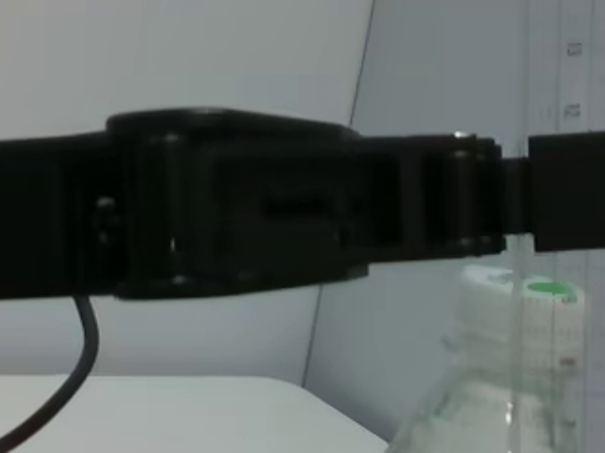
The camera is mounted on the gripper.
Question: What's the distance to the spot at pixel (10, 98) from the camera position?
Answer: Depth: 0.684 m.

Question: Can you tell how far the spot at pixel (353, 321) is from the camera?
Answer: Estimated at 0.780 m.

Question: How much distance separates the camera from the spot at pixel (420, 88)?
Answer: The depth is 0.730 m.

